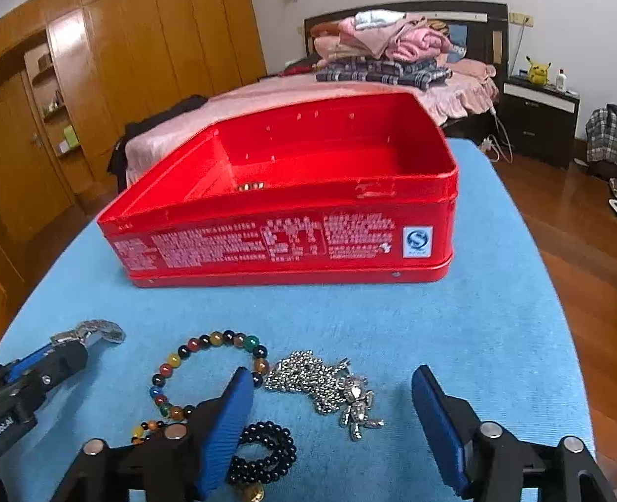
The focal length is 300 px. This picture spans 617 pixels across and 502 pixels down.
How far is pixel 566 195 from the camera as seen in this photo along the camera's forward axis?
3.570 ft

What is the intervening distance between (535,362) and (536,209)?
128.6cm

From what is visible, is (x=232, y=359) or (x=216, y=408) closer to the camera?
(x=216, y=408)

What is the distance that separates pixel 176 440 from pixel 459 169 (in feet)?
1.063

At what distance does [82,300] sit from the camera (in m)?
0.236

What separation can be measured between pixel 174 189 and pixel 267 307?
18.7 cm

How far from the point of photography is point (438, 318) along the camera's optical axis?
0.482 ft

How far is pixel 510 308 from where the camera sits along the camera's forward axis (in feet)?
0.457

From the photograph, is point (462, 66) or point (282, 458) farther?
point (462, 66)

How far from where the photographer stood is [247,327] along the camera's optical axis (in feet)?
0.557

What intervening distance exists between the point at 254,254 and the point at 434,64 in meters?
1.394

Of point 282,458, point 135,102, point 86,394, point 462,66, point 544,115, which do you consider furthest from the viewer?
point 135,102

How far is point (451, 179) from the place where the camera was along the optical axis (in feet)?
0.420

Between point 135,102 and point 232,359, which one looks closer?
point 232,359

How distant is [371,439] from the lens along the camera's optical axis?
10.6 centimetres

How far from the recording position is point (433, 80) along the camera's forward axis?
3.612 feet

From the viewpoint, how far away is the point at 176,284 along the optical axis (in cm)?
21.1

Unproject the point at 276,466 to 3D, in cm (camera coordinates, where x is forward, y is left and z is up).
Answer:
(9.9, 1.5, -8.6)

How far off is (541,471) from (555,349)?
3.79 inches

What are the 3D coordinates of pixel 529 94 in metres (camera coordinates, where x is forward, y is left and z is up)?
(1.233, -1.226, 0.974)

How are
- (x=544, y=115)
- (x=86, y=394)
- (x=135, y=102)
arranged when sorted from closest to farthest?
(x=86, y=394), (x=544, y=115), (x=135, y=102)

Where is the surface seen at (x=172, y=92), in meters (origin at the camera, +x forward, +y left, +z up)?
(2.698, 1.465, 1.733)

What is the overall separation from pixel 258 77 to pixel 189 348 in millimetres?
3905
